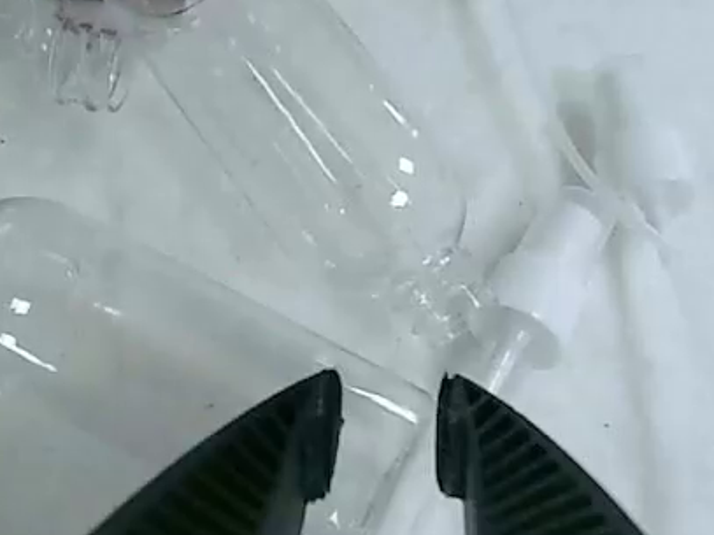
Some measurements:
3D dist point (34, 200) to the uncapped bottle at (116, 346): 46 mm
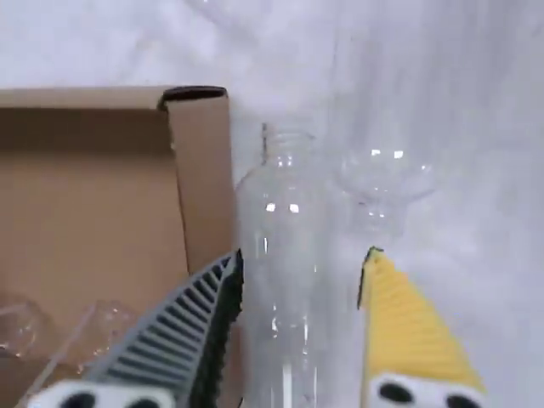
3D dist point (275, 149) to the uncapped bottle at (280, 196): 21 mm
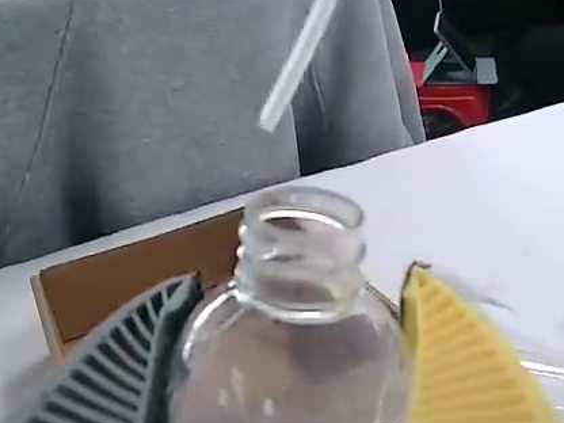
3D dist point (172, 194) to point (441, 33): 1432 mm
